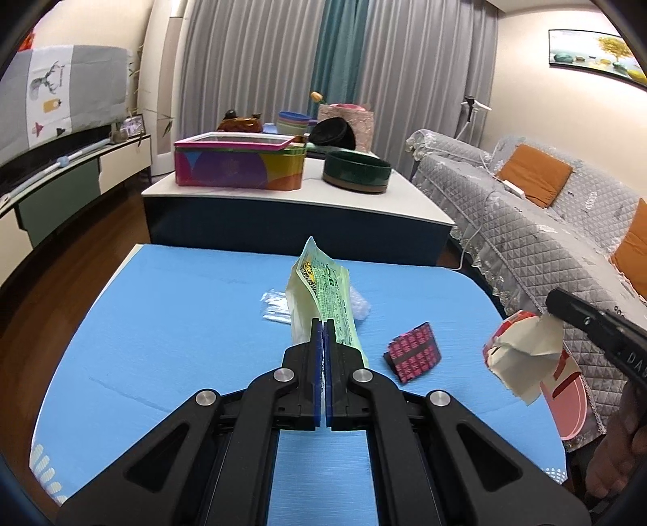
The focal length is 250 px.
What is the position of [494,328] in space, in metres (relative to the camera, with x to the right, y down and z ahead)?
(0.288, 0.109, 0.341)

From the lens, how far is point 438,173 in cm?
134.6

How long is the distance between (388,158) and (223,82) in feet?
5.406

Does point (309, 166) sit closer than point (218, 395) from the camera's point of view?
No

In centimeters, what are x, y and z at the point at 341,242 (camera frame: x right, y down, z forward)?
(3.0, -3.6, 42.6)

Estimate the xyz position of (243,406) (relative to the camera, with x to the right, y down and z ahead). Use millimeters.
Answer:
(-24, 42, 61)

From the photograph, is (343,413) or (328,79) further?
(328,79)

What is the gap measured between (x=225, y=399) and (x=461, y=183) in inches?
53.78

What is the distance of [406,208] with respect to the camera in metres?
0.441

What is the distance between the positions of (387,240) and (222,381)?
0.341 m

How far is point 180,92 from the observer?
4.876 ft

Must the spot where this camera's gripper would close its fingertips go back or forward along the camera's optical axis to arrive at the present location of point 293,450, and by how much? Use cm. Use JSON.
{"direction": "forward", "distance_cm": 4.8}

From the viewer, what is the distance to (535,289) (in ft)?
2.048

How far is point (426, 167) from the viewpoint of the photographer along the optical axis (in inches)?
59.02

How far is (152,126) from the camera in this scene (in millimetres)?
1267

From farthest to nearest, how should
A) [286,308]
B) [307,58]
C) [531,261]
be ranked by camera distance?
[307,58], [531,261], [286,308]

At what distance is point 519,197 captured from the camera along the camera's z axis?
1027 mm

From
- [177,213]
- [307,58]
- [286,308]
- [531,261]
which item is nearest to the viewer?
[286,308]

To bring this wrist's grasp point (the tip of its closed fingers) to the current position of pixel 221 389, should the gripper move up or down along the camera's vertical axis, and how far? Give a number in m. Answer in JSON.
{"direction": "down", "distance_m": 0.094}

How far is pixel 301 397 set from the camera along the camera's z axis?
0.071m

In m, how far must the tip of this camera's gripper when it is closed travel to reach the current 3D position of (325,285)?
0.032

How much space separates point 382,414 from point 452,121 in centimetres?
262.8

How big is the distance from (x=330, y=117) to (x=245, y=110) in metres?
1.435

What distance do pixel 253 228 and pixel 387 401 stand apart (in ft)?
1.243

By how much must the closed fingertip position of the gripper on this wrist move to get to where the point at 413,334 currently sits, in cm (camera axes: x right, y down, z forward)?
(10.7, 5.0, 14.6)

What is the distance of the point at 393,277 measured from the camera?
418 mm
